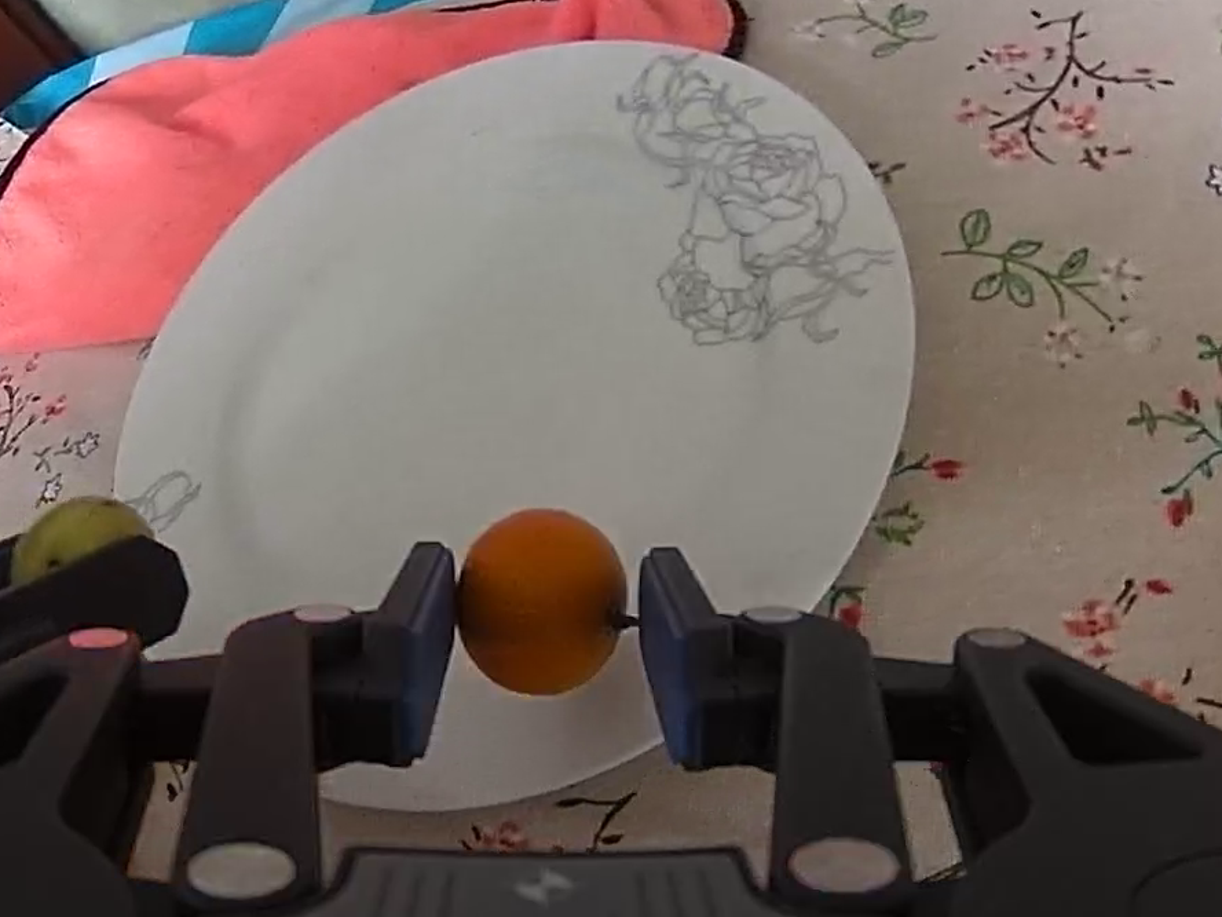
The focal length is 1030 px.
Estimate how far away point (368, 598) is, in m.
0.223
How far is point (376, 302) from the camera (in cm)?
27.6
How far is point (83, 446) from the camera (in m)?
0.306
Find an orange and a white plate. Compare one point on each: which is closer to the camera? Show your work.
Orange: at (542, 573), depth ≈ 13.5 cm
White plate: at (611, 281), depth ≈ 24.8 cm
Compare the depths: 13.5 < 24.8
Closer: orange
